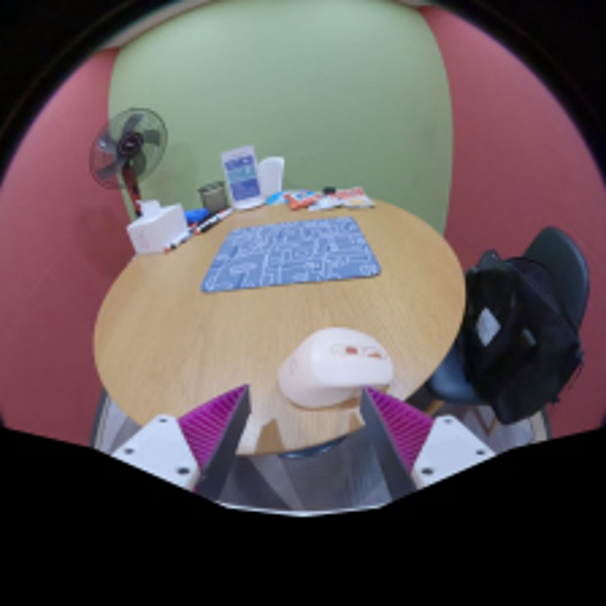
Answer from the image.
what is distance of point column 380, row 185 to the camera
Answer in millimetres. 1391 mm
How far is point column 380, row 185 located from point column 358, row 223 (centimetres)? 112.6 cm
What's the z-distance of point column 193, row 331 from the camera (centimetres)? 30.3 cm
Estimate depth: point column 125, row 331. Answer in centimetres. 31.6 cm
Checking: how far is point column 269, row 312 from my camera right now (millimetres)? 318 mm
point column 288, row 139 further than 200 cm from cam no
